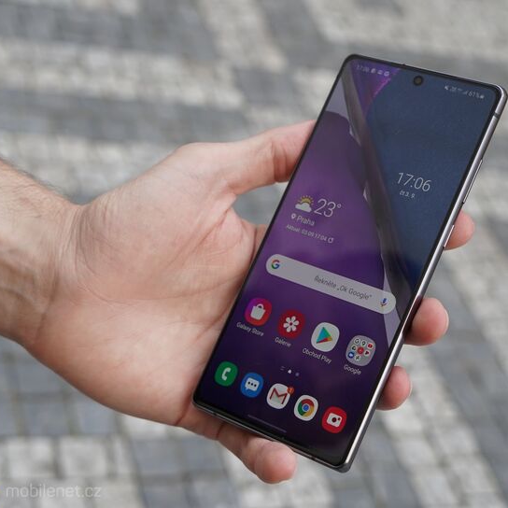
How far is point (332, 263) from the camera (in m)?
0.358
